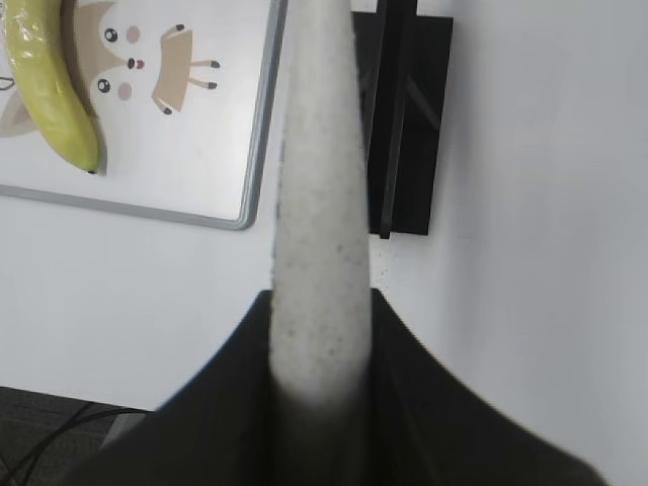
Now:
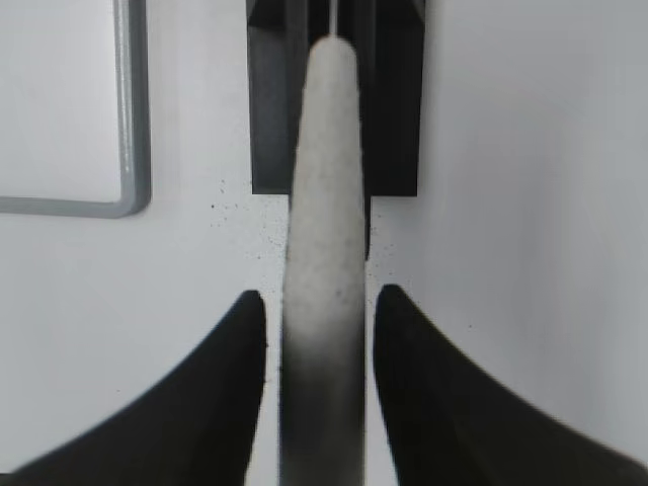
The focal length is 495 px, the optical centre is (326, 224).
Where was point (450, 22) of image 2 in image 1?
[455, 129]
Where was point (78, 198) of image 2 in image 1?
[212, 215]
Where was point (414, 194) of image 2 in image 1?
[426, 234]
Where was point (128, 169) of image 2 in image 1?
[245, 199]
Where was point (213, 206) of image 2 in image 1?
hidden
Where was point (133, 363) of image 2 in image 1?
[225, 331]
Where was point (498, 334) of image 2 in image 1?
[478, 338]
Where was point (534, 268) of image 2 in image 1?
[505, 293]
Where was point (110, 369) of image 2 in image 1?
[210, 333]
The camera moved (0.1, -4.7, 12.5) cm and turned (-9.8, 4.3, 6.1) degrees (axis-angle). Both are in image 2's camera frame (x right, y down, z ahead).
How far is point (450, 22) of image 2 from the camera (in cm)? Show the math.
Same point in image 1: (455, 129)
Lens distortion: small
With the camera's turn undone = (455, 129) rotated by (9.8, -4.3, -6.1) degrees = (406, 28)
Shift in x = 406 − 450 = -44 px
Pixels from centre = 406 − 326 = 80 px
Depth = (focal length × move right − pixels from centre × move ahead) / shift = (495 × 0.1 − 80 × 12.5) / (-44) = (49.5 − 1000) / (-44) = -950.5 / (-44) = 21.6 cm
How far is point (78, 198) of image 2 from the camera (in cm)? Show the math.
Same point in image 1: (212, 215)
Lens distortion: small
With the camera's turn undone = (212, 215) rotated by (9.8, -4.3, -6.1) degrees = (165, 143)
Shift in x = 165 − 78 = 87 px
Pixels from centre = 165 − 326 = -161 px
Depth = (focal length × move right − pixels from centre × move ahead) / shift = (495 × 0.1 − (-161) × 12.5) / 87 = (49.5 − (-2012.5)) / 87 = 2062 / 87 = 23.7 cm
